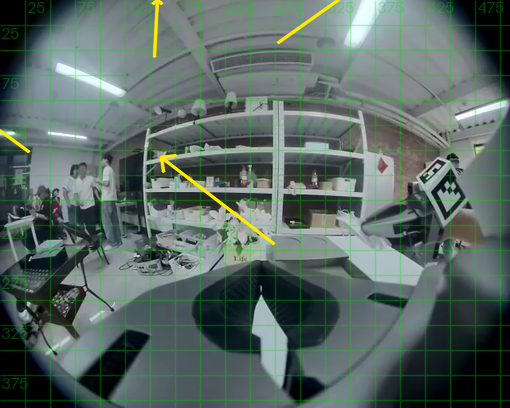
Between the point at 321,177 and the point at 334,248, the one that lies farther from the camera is the point at 321,177.
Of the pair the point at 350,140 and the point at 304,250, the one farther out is the point at 350,140.
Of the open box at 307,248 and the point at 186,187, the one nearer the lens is the open box at 307,248.
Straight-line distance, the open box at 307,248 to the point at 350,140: 223.9 centimeters.
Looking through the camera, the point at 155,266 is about 113.5 centimeters away.
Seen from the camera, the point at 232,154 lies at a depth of 125.7 centimeters.
